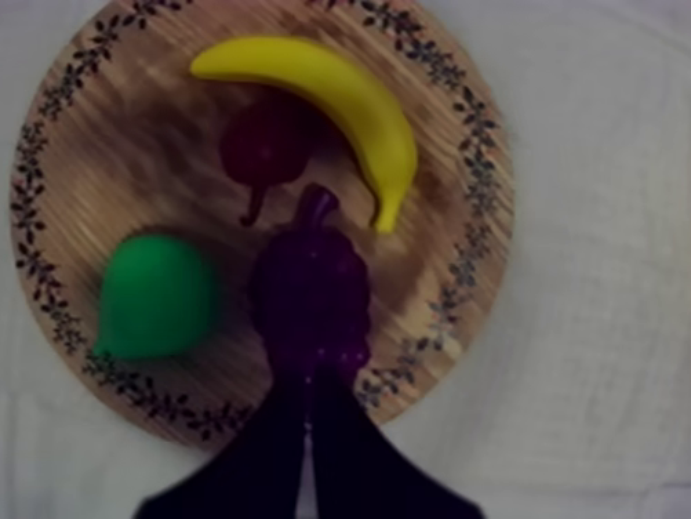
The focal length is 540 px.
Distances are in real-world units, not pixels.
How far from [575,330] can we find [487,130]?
137 mm

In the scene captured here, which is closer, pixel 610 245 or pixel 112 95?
pixel 112 95

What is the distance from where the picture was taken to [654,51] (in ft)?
0.97

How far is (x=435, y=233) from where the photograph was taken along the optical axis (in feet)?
0.95

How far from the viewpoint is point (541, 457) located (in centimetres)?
32.3

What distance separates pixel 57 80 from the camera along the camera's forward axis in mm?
256

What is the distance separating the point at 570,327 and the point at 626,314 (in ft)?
0.14

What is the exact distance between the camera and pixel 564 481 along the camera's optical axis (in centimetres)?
32.6

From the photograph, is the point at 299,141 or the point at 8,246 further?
the point at 8,246

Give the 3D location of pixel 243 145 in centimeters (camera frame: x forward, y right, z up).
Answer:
(26.2, -5.1, 5.7)

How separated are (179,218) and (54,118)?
3.74 inches

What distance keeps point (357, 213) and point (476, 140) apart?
0.253ft

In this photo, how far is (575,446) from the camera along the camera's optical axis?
323mm

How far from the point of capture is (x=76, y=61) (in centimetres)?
25.5

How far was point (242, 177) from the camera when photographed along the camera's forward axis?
26.7 centimetres

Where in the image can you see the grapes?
[311, 297]

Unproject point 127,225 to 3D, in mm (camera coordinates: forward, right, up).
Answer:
(272, -117, 18)

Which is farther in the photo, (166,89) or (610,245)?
(610,245)
